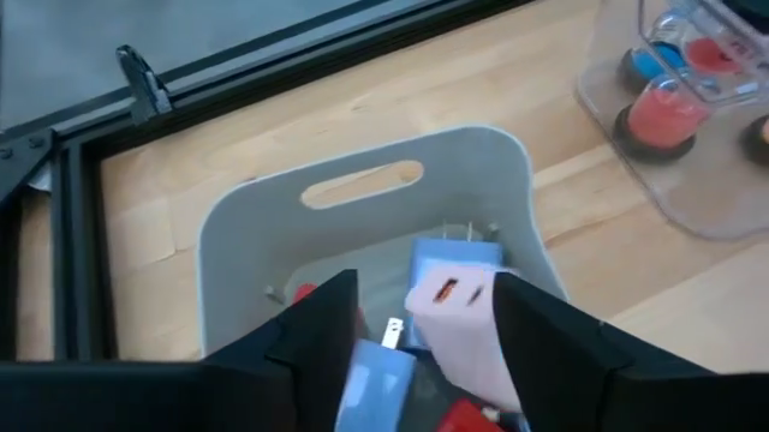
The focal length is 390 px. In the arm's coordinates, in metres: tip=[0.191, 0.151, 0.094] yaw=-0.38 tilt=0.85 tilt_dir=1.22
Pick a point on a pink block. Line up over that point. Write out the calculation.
Pink block: pixel (451, 323)
Spot straight below the gripper: (418, 327)
Error right in the picture ≈ 0.013 m
Error up in the picture ≈ 0.001 m
Picture right, in the arm's axes = (cos(yaw), sin(yaw)) = (cos(-0.38), sin(-0.38)) = (0.929, -0.371)
Picture up, in the arm's axes = (-sin(yaw), cos(yaw)) = (0.371, 0.929)
Move = error right * picture right + error up * picture up = 0.013 * (0.929, -0.371) + 0.001 * (0.371, 0.929) = (0.012, -0.004) m
Target = tip + move = (0.191, 0.151) + (0.012, -0.004) = (0.203, 0.147) m
Distance to move = sqrt(0.012^2 + (-0.004)^2) = 0.013 m
Lined up already (within 0.02 m)? 0.013 < 0.02, so yes
